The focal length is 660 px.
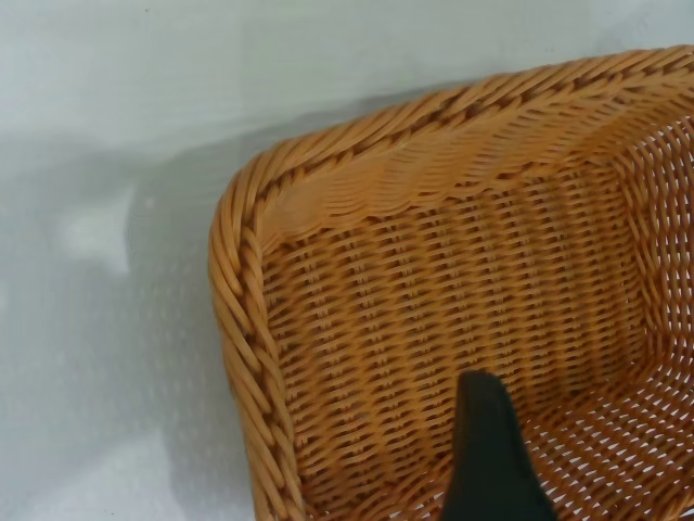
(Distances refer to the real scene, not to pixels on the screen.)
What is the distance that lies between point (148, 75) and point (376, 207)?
109 millimetres

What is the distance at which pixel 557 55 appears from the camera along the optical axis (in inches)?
14.31

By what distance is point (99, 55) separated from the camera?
10.24 inches

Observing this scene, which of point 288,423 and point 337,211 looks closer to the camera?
point 288,423

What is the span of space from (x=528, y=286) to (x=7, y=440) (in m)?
0.246

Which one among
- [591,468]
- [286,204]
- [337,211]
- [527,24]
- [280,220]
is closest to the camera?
[286,204]

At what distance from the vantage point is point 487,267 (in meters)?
0.330

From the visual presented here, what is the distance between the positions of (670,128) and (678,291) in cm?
8.8

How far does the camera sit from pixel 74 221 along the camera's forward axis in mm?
258

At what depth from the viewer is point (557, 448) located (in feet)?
1.100

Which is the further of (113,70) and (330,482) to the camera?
(330,482)

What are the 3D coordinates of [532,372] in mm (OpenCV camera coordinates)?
(93, 54, 347)

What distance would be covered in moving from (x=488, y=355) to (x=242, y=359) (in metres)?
0.173

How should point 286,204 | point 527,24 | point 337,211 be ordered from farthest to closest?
point 527,24
point 337,211
point 286,204

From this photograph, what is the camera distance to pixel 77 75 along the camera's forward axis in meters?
0.257

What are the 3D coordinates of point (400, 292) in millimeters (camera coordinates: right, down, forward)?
(22, 11, 308)

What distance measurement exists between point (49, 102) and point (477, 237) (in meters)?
0.197

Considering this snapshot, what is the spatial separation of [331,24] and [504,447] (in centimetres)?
24.9

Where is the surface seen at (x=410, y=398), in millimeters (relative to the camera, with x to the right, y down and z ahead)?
(26, 62, 313)

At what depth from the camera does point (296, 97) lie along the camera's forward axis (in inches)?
11.68

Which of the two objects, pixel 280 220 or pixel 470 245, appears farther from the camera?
pixel 470 245

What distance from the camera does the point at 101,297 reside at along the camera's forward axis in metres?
0.264

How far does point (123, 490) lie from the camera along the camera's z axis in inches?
10.62
